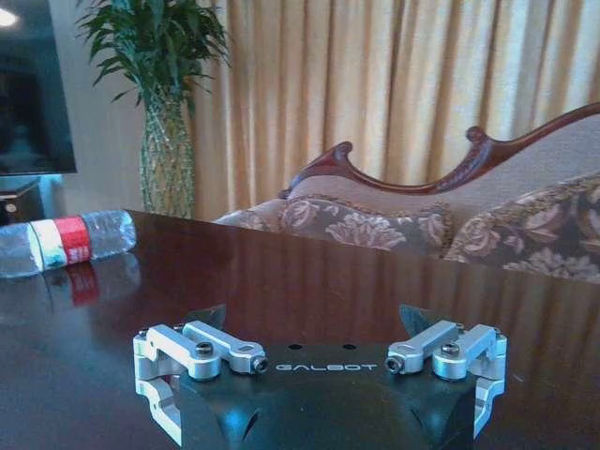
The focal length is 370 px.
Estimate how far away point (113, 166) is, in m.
2.618
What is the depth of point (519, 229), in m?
1.240
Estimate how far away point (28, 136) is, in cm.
203.5
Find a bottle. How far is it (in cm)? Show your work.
Pixel: (34, 247)
Endpoints: (62, 218), (69, 264)
Size in the image = √((69 − 62)² + (264 − 218)²) = 47 px
True size ≈ 6.0 cm
Depth = focal length × true size ÷ size in the image = 370 × 6.0 ÷ 47 = 47.2 cm
